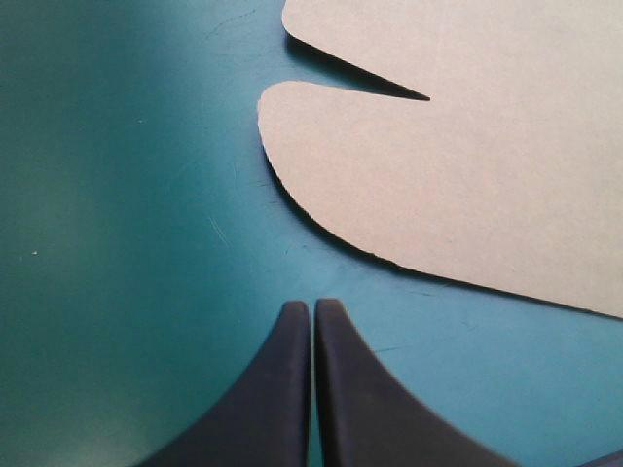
Point [542, 362] sits 22.8 cm from the camera.
The range from the camera to point [70, 218] is 26.3 cm.
The image puts point [151, 314] at a depth of 24.1 cm.
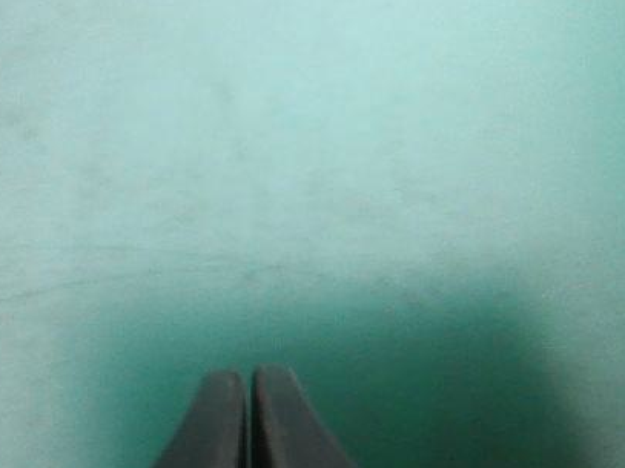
Point [99, 95] sits 29.4 cm from the camera.
The range from the camera to point [129, 36] is 30.7 cm.
The image puts point [177, 98] at a depth of 31.1 cm.
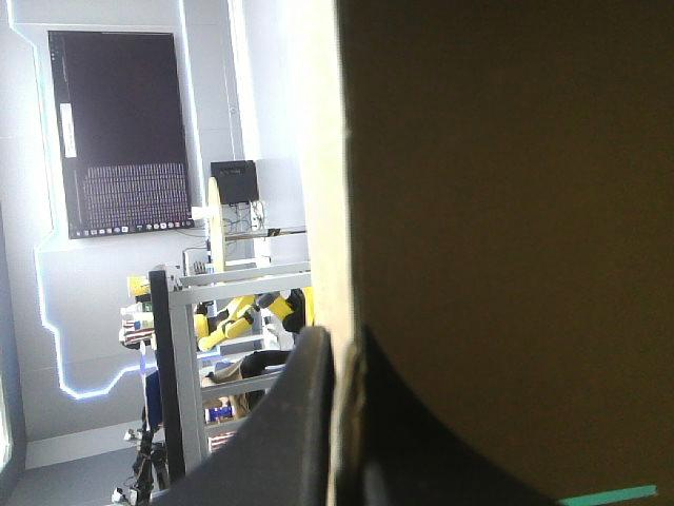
Point [205, 335] sits 342.7 cm from the camera.
The range from the camera to point [51, 123] is 419.7 cm.
The image puts point [85, 294] at a depth of 441.4 cm.
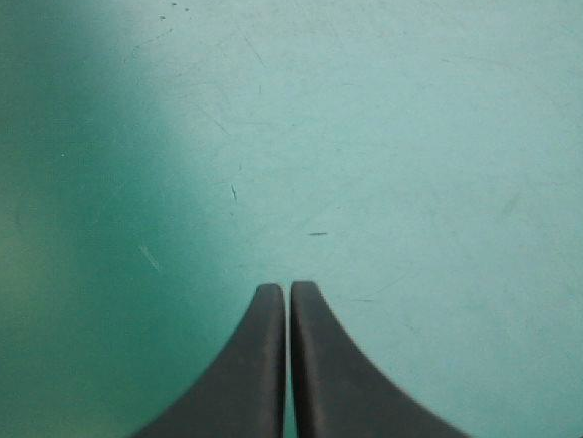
Point [47, 102] sits 30.0 cm from the camera.
The range from the camera to point [264, 6] is 32.7 cm.
The image puts point [17, 248] at a depth of 26.4 cm.
